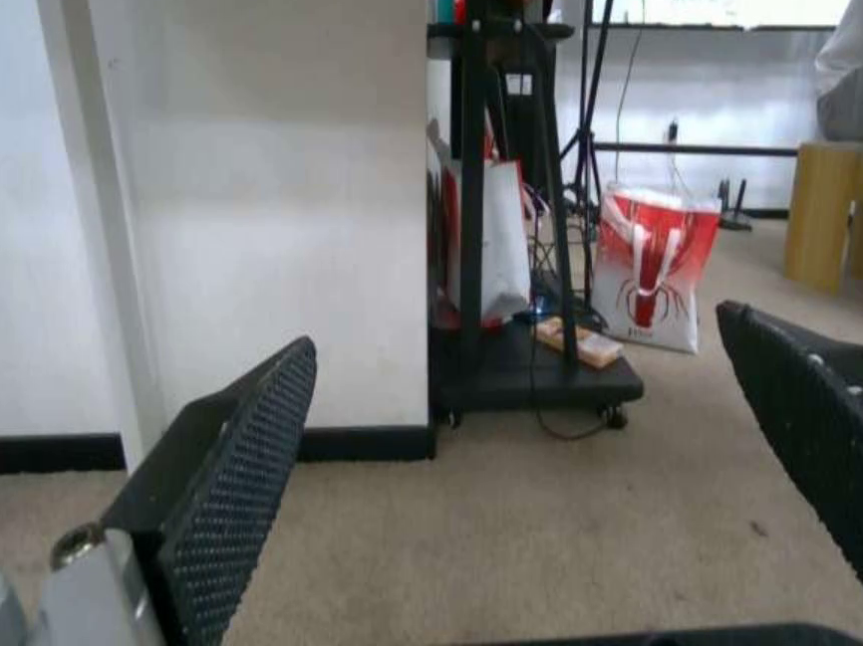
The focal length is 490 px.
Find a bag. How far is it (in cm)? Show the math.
Position in the image: (657, 236)
Edges: (596, 258), (700, 275)
Span in the image = √((700 - 596)² + (275 - 258)²) = 105 px
Physical span ≈ 26.1 cm
Depth = focal length · physical span / span in the image = 490 · 26.1 / 105 = 121.8 cm
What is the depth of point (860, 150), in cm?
169.2
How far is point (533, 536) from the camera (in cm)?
71.5
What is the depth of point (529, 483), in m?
0.82
